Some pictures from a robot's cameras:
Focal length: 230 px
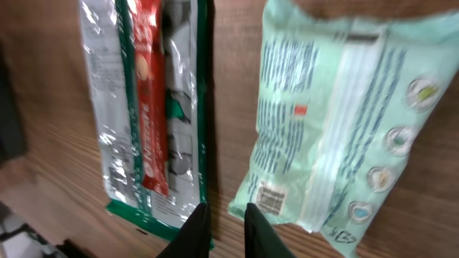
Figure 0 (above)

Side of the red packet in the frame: left.
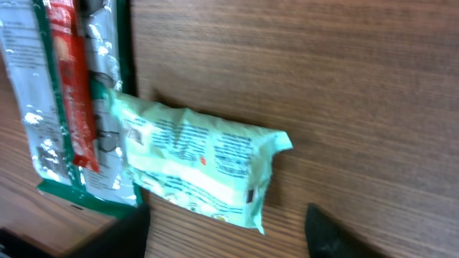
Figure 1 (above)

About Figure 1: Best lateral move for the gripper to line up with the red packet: left.
